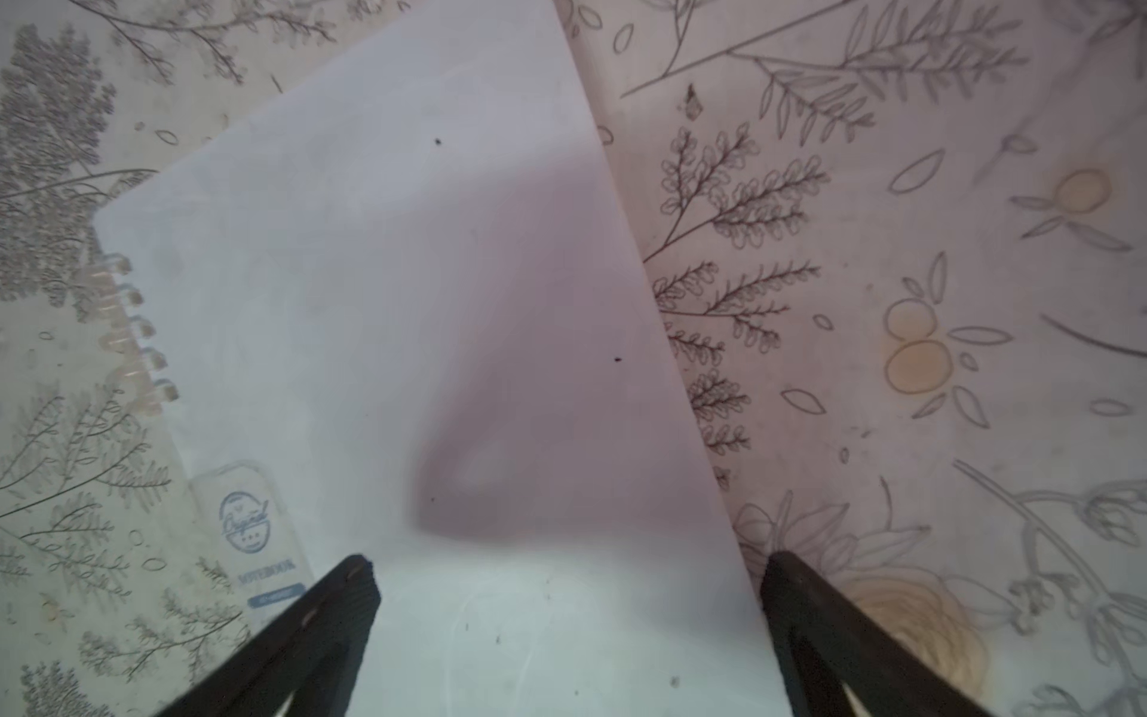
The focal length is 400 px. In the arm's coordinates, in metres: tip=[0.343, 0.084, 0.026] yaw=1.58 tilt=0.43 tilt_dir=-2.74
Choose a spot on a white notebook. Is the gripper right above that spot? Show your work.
White notebook: at (372, 278)
Going straight down, the gripper lands at: (578, 547)
Gap right in the picture ≈ -0.058 m
Gap up in the picture ≈ 0.069 m
Picture right, in the arm's axes = (cos(yaw), sin(yaw)) = (cos(1.58), sin(1.58)) = (-0.009, 1.000)
Picture up, in the arm's axes = (-sin(yaw), cos(yaw)) = (-1.000, -0.009)
Move = gap right × picture right + gap up × picture up = -0.058 × (-0.009, 1.000) + 0.069 × (-1.000, -0.009) = (-0.068, -0.059) m
New position = tip + move = (0.343, 0.084) + (-0.068, -0.059) = (0.275, 0.025) m
Length of the move = √((-0.068)² + (-0.059)²) = 0.090 m
Lined up (within 0.02 m)? 0.090 ≥ 0.02, so no
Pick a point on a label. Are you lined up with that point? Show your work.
Label: at (247, 527)
Going straight down, the gripper lands at: (578, 547)
Gap right in the picture ≈ -0.111 m
Gap up in the picture ≈ -0.007 m, ignoring height (the point only appears above the landing spot because of the viewpoint)
Picture right, in the arm's axes = (cos(yaw), sin(yaw)) = (cos(1.58), sin(1.58)) = (-0.009, 1.000)
Picture up, in the arm's axes = (-sin(yaw), cos(yaw)) = (-1.000, -0.009)
Move = gap right × picture right + gap up × picture up = -0.111 × (-0.009, 1.000) + (-0.007) × (-1.000, -0.009) = (0.008, -0.111) m
New position = tip + move = (0.343, 0.084) + (0.008, -0.111) = (0.351, -0.027) m
Length of the move = √(0.008² + (-0.111)²) = 0.111 m
Lined up (within 0.02 m)? 0.111 ≥ 0.02, so no
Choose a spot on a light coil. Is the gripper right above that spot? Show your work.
Light coil: at (134, 330)
Going straight down, the gripper lands at: (578, 547)
Gap right in the picture ≈ -0.151 m
Gap up in the picture ≈ 0.053 m
Picture right, in the arm's axes = (cos(yaw), sin(yaw)) = (cos(1.58), sin(1.58)) = (-0.009, 1.000)
Picture up, in the arm's axes = (-sin(yaw), cos(yaw)) = (-1.000, -0.009)
Move = gap right × picture right + gap up × picture up = -0.151 × (-0.009, 1.000) + 0.053 × (-1.000, -0.009) = (-0.052, -0.151) m
New position = tip + move = (0.343, 0.084) + (-0.052, -0.151) = (0.291, -0.067) m
Length of the move = √((-0.052)² + (-0.151)²) = 0.160 m
Lined up (within 0.02 m)? 0.160 ≥ 0.02, so no
